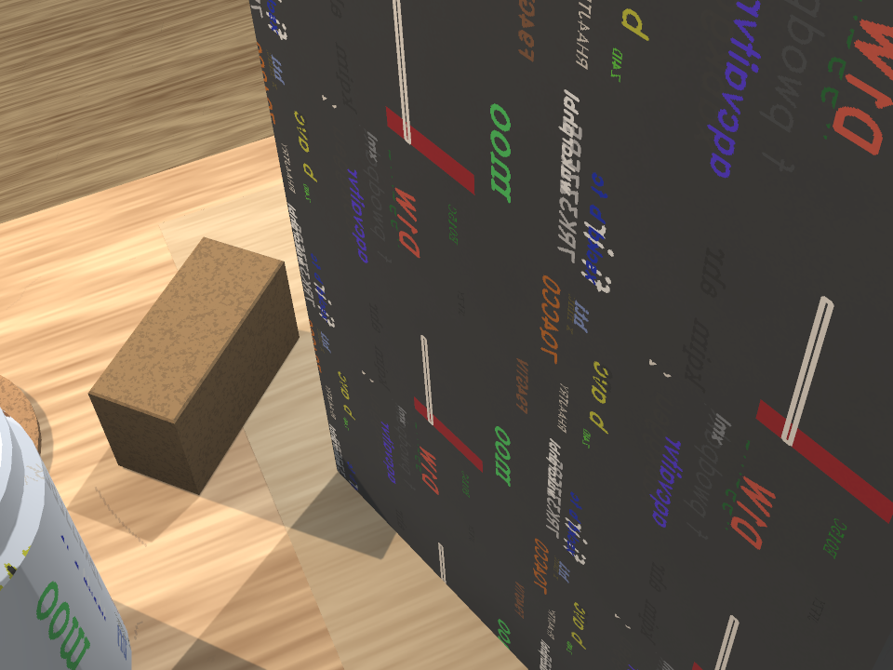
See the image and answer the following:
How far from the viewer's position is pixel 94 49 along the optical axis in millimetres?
2154

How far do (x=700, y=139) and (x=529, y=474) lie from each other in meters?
0.147

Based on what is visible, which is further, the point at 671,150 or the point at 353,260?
the point at 353,260

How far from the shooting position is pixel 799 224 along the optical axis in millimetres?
200

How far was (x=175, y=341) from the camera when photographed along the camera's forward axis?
0.460 m

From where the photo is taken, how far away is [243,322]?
0.465 m

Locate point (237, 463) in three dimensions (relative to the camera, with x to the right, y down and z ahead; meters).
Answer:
(-0.078, 0.048, 0.482)

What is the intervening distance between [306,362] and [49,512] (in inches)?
6.83

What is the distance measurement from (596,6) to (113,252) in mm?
382

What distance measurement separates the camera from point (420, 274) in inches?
12.71

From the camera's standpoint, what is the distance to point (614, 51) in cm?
21.3

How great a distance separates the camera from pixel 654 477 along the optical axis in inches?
11.13

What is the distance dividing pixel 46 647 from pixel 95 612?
0.029 meters

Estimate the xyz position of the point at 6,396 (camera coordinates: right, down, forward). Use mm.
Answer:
(-170, 24, 501)

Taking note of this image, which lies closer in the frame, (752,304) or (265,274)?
(752,304)

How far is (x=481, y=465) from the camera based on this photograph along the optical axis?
1.181ft

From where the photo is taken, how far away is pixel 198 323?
46.4 cm

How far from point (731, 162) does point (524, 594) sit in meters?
0.213

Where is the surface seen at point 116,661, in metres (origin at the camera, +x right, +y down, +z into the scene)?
(-0.104, 0.103, 0.408)

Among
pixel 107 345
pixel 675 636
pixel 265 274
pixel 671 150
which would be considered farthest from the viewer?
pixel 107 345

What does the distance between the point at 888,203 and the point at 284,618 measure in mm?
307

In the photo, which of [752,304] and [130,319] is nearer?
[752,304]

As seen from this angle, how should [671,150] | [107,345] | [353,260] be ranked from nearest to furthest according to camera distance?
[671,150], [353,260], [107,345]
